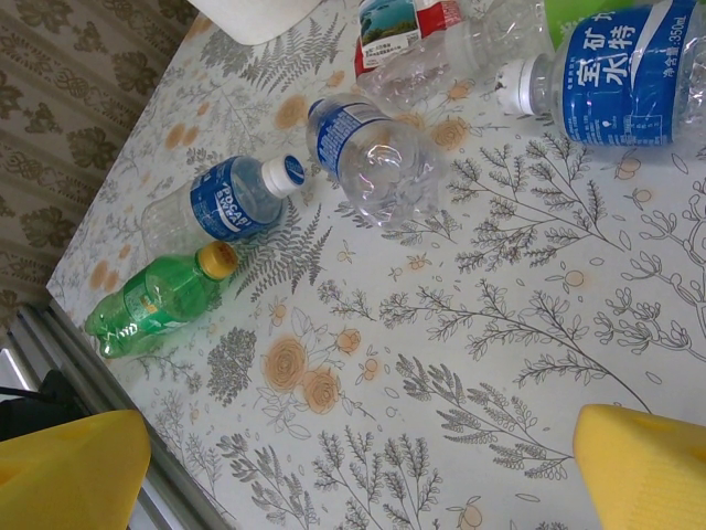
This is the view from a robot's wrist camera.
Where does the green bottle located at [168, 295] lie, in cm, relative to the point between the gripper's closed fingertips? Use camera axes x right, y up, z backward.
[-15.6, 1.0, -26.0]
